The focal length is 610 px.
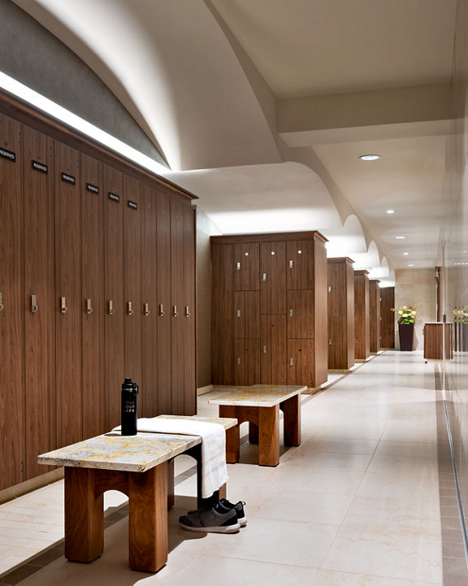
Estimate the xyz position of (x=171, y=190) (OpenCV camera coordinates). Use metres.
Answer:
(-0.74, -1.21, 7.21)

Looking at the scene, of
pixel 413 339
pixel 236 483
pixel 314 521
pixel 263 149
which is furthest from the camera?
pixel 413 339

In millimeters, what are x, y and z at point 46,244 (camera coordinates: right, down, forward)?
(-1437, -374, 4699)

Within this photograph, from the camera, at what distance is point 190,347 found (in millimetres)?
7730

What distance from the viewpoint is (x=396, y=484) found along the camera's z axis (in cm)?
470

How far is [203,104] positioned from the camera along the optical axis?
19.6 ft

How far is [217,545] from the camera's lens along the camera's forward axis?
3408 mm

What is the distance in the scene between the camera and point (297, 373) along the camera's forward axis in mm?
11188

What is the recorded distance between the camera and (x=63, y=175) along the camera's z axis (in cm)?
494

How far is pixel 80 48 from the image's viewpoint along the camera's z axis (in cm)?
520

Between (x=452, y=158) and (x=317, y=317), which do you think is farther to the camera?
(x=317, y=317)

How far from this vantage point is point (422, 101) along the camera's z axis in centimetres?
616

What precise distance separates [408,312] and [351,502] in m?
21.1

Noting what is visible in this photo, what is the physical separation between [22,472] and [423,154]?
21.9 feet

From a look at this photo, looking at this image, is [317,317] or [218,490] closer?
[218,490]

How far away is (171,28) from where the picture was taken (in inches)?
195

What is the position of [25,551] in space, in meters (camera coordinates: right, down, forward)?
(-1.14, 1.42, 3.36)

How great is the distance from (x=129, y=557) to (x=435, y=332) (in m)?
15.4

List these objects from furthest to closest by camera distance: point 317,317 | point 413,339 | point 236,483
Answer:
point 413,339, point 317,317, point 236,483

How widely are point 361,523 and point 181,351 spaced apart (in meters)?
3.97

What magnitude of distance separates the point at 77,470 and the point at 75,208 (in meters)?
2.61

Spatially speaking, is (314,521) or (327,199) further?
(327,199)

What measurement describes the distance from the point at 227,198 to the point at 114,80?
3.14 meters
